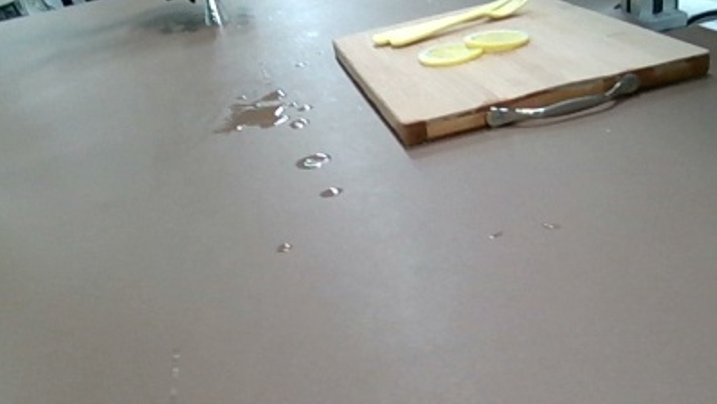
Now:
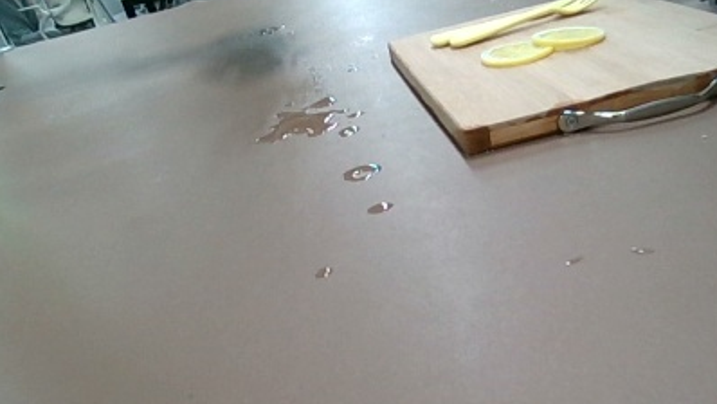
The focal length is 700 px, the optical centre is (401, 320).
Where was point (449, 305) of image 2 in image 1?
[393, 272]
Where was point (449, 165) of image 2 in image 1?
[391, 154]
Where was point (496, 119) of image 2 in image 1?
[432, 115]
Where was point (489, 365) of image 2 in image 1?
[426, 317]
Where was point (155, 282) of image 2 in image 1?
[131, 258]
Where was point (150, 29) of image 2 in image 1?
[93, 20]
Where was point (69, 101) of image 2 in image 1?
[18, 91]
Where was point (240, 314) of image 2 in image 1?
[212, 284]
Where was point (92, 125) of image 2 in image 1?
[47, 114]
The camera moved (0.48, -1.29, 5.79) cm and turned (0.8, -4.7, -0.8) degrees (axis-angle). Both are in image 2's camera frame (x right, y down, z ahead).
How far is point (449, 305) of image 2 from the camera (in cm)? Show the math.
In image 1: (393, 272)
Lens distortion: small
With the camera's turn undone = (393, 272) rotated by (-0.8, 4.7, 0.8) degrees = (451, 282)
Parallax in y = 282 - 305 = -23 px
Pixels from centre = 282 - 320 = -38 px
Depth = (focal length * move down - pixels from centre * move ahead) / parallax = (700 * (-1.29) - (-38) * 5.79) / (-23) = (-903 - (-220.02)) / (-23) = -682.98 / (-23) = 29.7 cm
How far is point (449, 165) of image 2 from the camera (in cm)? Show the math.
In image 1: (391, 154)
Lens distortion: small
With the camera's turn undone = (391, 154) rotated by (-0.8, 4.7, 0.8) degrees = (451, 164)
Parallax in x = 451 - 449 = 2 px, too small to triangulate
Estimated depth: about 43.2 cm
